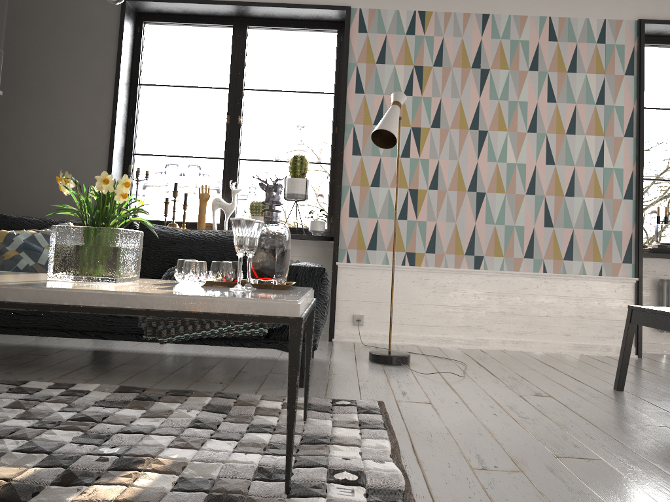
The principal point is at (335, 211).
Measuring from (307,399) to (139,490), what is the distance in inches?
32.3

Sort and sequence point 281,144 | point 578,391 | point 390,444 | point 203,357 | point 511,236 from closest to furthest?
point 390,444 < point 578,391 < point 203,357 < point 511,236 < point 281,144

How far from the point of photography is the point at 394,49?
4.59 meters

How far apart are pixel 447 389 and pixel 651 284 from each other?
2.70m

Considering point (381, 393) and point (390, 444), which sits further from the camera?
point (381, 393)

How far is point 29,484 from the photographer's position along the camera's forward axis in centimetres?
145

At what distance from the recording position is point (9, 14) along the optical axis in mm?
4653

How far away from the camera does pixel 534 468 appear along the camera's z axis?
5.96 feet

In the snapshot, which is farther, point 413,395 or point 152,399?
point 413,395

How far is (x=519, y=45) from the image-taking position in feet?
15.0

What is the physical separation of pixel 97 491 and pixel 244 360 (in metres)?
1.99

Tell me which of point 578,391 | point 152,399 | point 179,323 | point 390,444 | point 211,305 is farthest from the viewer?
point 578,391

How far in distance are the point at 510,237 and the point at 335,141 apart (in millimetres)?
1572

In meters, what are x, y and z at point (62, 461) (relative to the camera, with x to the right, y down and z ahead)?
(-0.76, 0.69, 1.61)

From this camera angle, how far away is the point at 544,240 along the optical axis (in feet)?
14.6

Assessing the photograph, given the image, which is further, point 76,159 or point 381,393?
point 76,159

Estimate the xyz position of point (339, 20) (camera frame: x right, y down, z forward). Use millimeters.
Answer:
(41, -1578, 4781)

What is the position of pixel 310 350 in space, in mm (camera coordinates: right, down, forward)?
(-92, 523, 2174)

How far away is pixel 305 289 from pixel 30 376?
5.12 ft

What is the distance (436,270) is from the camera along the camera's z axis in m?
4.42

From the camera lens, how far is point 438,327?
4398 millimetres

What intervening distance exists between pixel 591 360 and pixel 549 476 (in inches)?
104

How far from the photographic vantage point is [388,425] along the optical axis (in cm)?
216
